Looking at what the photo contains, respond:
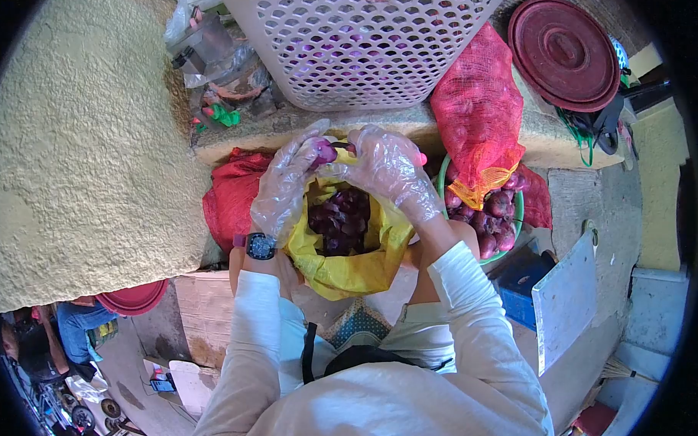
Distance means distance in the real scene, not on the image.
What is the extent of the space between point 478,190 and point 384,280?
28.3 cm

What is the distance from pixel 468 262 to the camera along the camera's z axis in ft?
1.015

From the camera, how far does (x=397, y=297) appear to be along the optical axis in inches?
32.80

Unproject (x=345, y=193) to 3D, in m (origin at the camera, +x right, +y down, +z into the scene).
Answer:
(-0.009, -0.070, 0.677)

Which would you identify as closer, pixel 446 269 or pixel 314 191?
pixel 446 269

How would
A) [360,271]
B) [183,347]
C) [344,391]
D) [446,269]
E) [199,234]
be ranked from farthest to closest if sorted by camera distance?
[183,347]
[199,234]
[360,271]
[446,269]
[344,391]

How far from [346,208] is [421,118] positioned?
327 millimetres

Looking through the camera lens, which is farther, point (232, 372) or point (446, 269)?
point (446, 269)

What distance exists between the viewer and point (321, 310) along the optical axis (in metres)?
0.848

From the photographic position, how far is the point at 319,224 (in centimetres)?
70.7

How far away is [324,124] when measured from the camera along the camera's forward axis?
13.86 inches

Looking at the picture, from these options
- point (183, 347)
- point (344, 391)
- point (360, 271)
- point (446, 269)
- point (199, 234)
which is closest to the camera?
point (344, 391)

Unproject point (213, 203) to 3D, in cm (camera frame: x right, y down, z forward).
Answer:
(-39.6, -4.4, 61.0)

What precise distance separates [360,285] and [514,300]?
724mm

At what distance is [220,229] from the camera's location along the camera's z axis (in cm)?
61.4

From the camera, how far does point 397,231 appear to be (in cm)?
49.5

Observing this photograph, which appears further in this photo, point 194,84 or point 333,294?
point 333,294

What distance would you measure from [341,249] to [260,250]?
1.335 feet

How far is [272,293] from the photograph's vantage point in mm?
331

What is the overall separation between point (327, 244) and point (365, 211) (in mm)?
147

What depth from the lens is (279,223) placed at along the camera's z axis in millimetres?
305

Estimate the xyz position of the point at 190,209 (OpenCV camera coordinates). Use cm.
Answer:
(-42.5, -2.3, 53.3)

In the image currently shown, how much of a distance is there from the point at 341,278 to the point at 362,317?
11.0 cm
